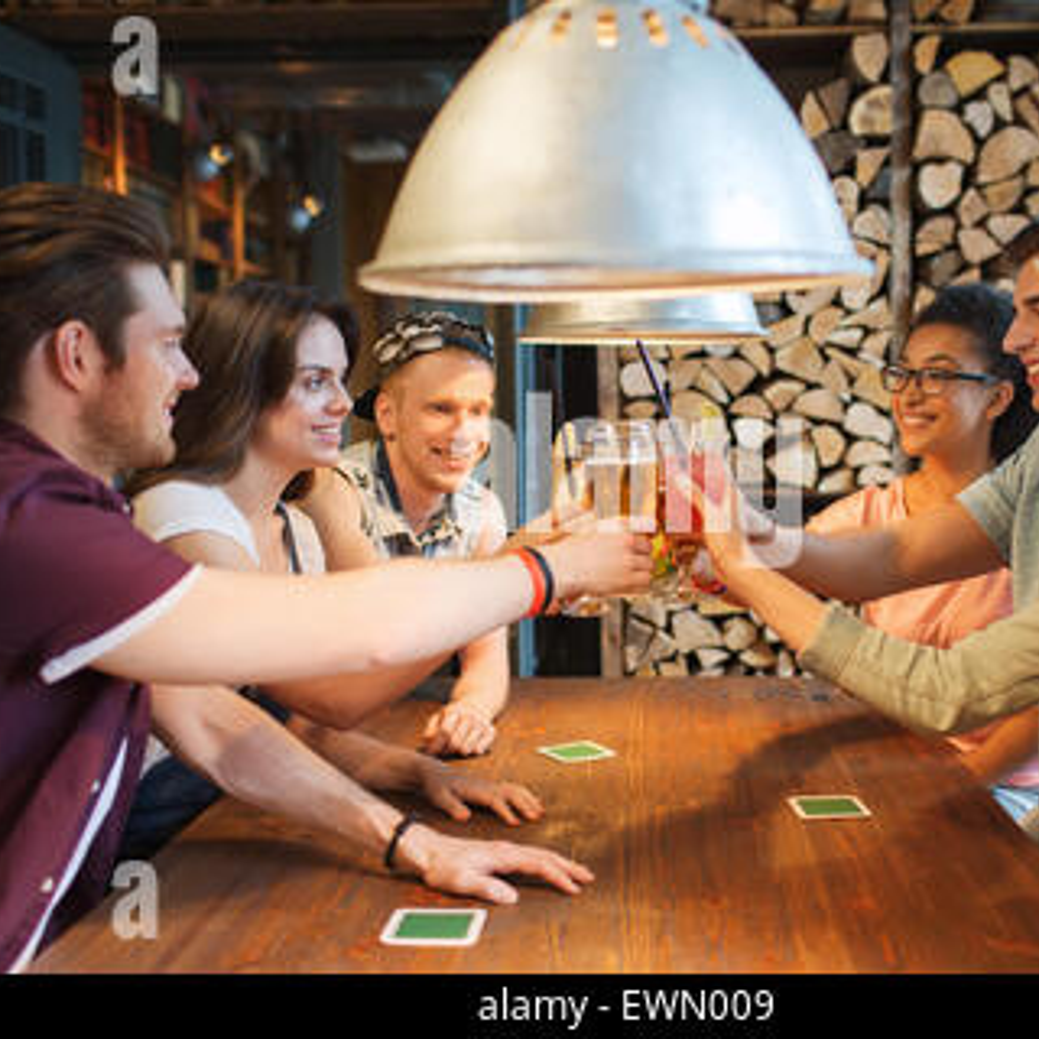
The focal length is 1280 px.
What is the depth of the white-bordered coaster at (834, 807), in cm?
163.3
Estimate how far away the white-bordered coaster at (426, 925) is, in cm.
125.5
